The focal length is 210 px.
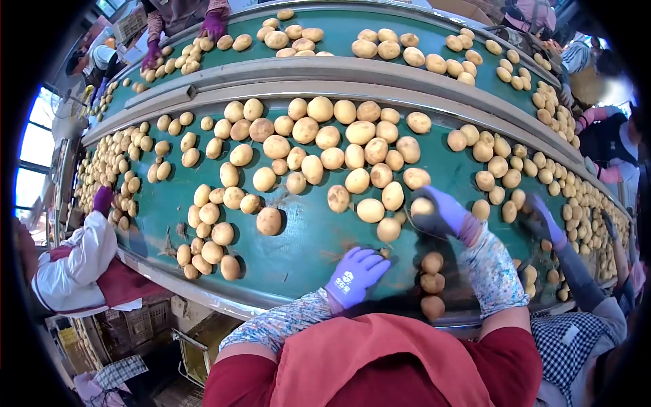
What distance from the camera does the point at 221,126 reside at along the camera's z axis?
1.472 feet

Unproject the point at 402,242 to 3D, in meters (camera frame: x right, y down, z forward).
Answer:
(0.147, 0.067, 0.444)

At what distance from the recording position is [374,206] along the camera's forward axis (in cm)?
41.9

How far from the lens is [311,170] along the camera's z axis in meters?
0.423

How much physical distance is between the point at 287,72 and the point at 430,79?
1.140ft

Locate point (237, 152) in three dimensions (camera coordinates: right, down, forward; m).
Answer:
(-0.225, -0.137, 0.429)

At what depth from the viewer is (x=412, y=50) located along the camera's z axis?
1.395 feet

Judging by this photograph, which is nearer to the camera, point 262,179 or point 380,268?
point 380,268

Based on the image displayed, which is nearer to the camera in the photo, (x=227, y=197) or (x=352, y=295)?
(x=352, y=295)

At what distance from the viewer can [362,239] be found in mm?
454

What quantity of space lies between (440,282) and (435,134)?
35.6 centimetres

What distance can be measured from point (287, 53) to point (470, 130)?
53.1 cm

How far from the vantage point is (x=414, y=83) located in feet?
1.290

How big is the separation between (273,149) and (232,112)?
0.584ft

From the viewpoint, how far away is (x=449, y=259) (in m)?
0.448

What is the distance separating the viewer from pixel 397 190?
1.324ft

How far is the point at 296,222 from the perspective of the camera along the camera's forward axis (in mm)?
468

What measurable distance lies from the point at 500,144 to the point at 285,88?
0.582 metres

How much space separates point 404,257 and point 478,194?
0.258 meters

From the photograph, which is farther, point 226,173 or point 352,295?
point 226,173

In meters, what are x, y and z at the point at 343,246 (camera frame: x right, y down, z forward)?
(0.018, 0.074, 0.456)
